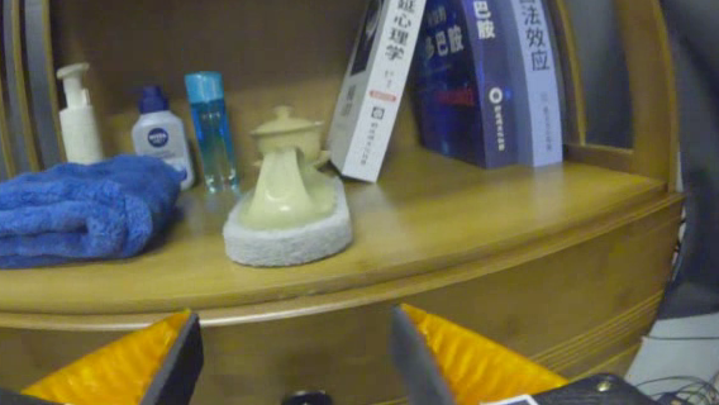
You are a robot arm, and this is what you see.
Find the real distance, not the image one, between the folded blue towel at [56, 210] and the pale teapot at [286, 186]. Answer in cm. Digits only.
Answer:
14.3
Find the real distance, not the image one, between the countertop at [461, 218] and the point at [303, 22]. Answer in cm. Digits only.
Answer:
37.6
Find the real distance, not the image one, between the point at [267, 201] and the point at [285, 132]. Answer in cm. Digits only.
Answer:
20.5
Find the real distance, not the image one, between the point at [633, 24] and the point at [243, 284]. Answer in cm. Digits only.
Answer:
31.1
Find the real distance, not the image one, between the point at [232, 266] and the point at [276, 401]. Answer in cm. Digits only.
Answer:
8.8
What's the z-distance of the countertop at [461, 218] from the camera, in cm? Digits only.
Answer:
24.8
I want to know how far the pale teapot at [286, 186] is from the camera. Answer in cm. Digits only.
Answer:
21.7
